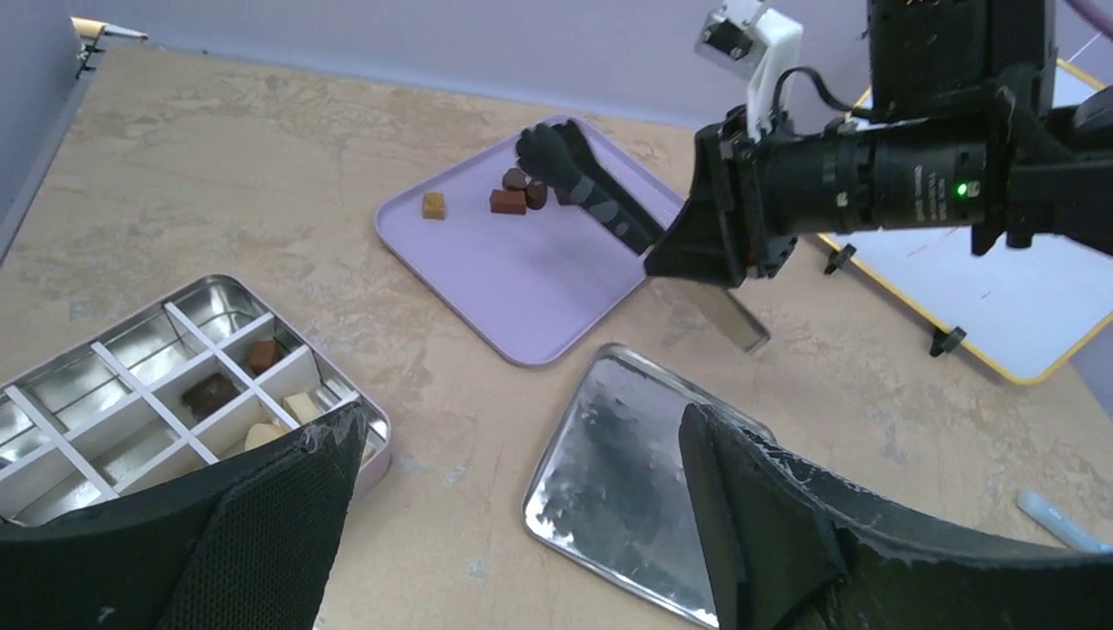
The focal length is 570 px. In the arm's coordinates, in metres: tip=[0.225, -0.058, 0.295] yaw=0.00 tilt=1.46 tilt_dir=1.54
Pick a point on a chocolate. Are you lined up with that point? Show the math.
Chocolate: at (508, 200)
Going straight down, the gripper lands at: (440, 601)
Error right in the picture: about 0.021 m
Error up in the picture: about 0.363 m
Picture right, in the arm's axes = (cos(yaw), sin(yaw)) = (cos(0.00), sin(0.00)) = (1.000, 0.000)
Picture up, in the arm's axes = (-sin(yaw), cos(yaw)) = (0.000, 1.000)
Move = error right * picture right + error up * picture up = 0.021 * (1.000, 0.000) + 0.363 * (0.000, 1.000) = (0.021, 0.363) m
New position = tip + move = (0.225, -0.058) + (0.021, 0.363) = (0.246, 0.305) m
Length of the move = sqrt(0.021^2 + 0.363^2) = 0.364 m
Lined up (within 0.02 m)? 0.364 >= 0.02, so no
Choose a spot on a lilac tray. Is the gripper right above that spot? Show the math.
Lilac tray: at (530, 274)
Going straight down, the gripper lands at: (440, 601)
Error right in the picture: about 0.050 m
Error up in the picture: about 0.285 m
Picture right, in the arm's axes = (cos(yaw), sin(yaw)) = (cos(0.00), sin(0.00)) = (1.000, 0.000)
Picture up, in the arm's axes = (-sin(yaw), cos(yaw)) = (0.000, 1.000)
Move = error right * picture right + error up * picture up = 0.050 * (1.000, 0.000) + 0.285 * (0.000, 1.000) = (0.050, 0.285) m
New position = tip + move = (0.225, -0.058) + (0.050, 0.285) = (0.275, 0.227) m
Length of the move = sqrt(0.050^2 + 0.285^2) = 0.289 m
Lined up (within 0.02 m)? 0.289 >= 0.02, so no
